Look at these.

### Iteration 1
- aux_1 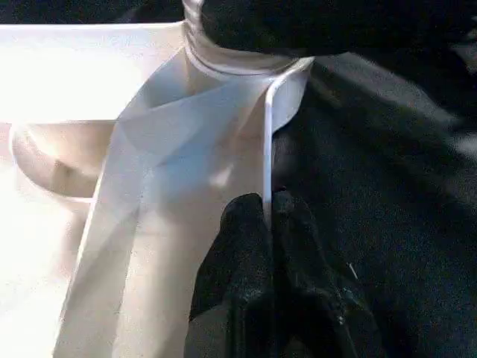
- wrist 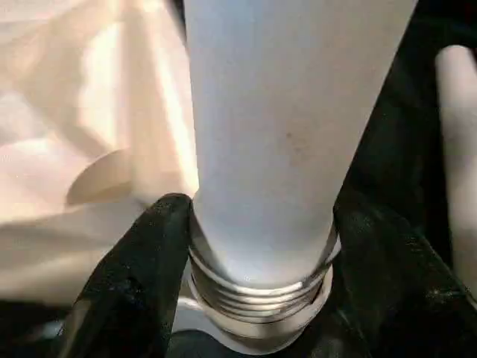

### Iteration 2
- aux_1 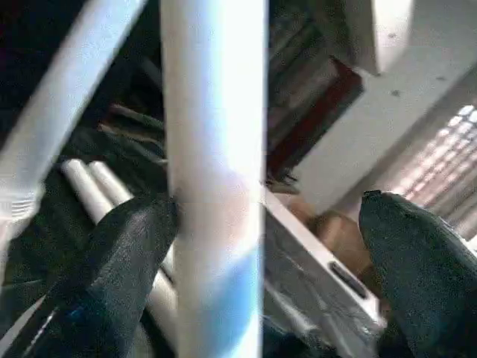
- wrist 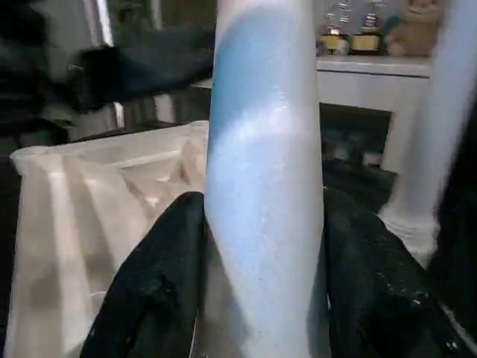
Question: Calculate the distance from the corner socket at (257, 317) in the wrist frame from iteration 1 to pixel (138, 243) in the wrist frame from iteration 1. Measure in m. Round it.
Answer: 0.05

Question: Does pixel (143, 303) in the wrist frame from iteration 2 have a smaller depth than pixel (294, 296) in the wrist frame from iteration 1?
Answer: Yep.

